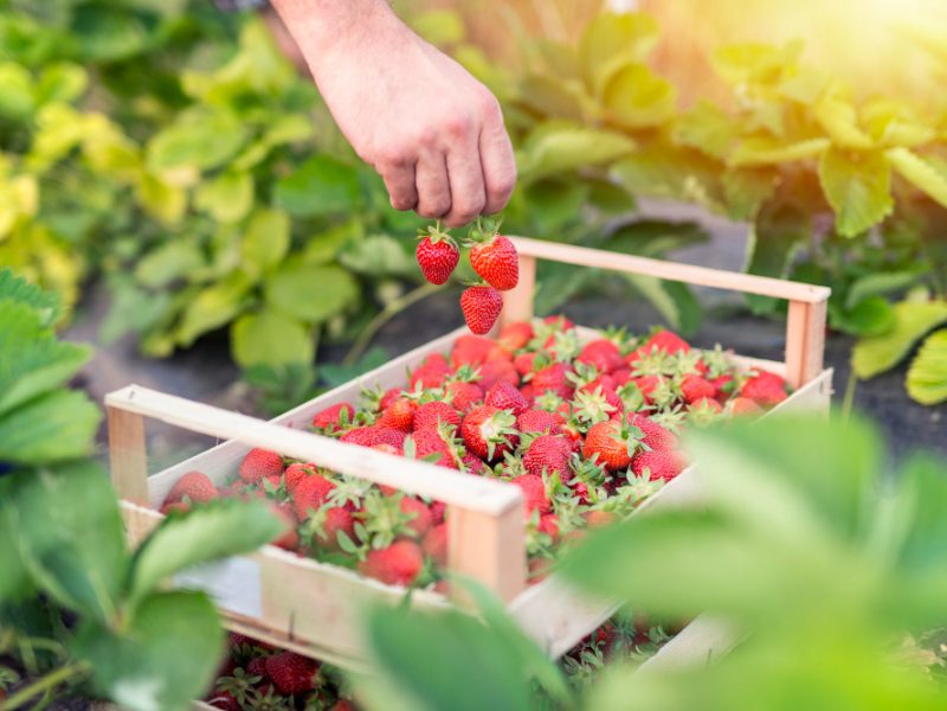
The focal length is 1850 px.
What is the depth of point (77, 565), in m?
0.95
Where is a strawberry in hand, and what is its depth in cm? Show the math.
Location: (437, 254)
Edge pixels: (438, 221), (440, 283)
Apparent size = √((440 - 438)² + (283 - 221)²) = 62 px
Physical size ≈ 4.2 cm
Depth = focal length · physical size / apparent size = 1850 · 4.2 / 62 = 125.3 cm
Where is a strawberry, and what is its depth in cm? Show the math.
Location: (494, 257)
Edge pixels: (477, 224), (511, 288)
Apparent size = √((511 - 477)² + (288 - 224)²) = 72 px
Physical size ≈ 4.9 cm
Depth = focal length · physical size / apparent size = 1850 · 4.9 / 72 = 125.9 cm
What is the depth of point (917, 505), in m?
0.84
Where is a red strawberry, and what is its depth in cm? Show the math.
Location: (394, 563)
Edge pixels: (359, 570), (423, 557)
Apparent size = √((423 - 359)² + (570 - 557)²) = 65 px
Physical size ≈ 3.7 cm
Depth = focal length · physical size / apparent size = 1850 · 3.7 / 65 = 105.3 cm
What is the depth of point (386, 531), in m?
1.07
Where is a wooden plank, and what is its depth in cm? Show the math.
Location: (322, 449)
Edge pixels: (105, 396), (517, 503)
Apparent size = √((517 - 105)² + (503 - 396)²) = 426 px
Physical size ≈ 23.5 cm
Depth = focal length · physical size / apparent size = 1850 · 23.5 / 426 = 102.1 cm
